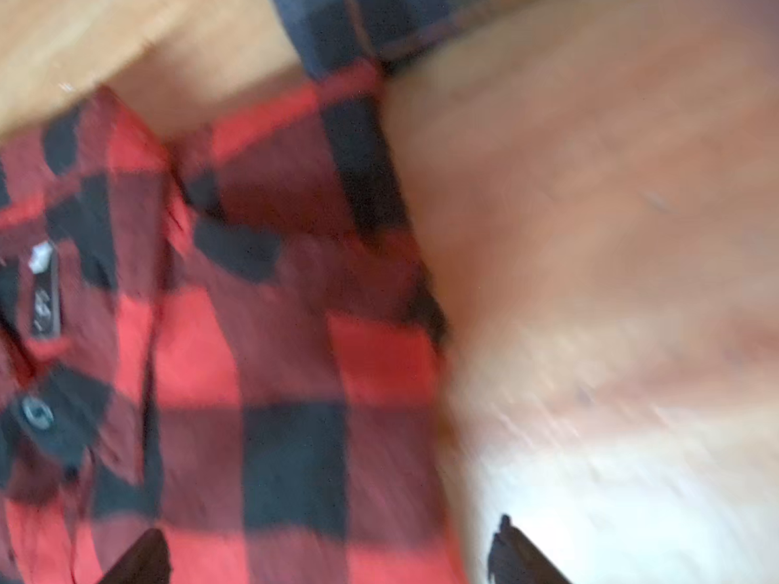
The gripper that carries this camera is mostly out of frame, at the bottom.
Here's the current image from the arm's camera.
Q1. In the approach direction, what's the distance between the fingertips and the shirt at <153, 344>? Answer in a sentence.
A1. The shirt at <153, 344> is 6.9 centimetres ahead.

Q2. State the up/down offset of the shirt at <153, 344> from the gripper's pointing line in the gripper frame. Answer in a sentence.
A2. You need 0.9 centimetres up.

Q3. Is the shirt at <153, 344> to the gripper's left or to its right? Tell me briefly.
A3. From what I can see, left.

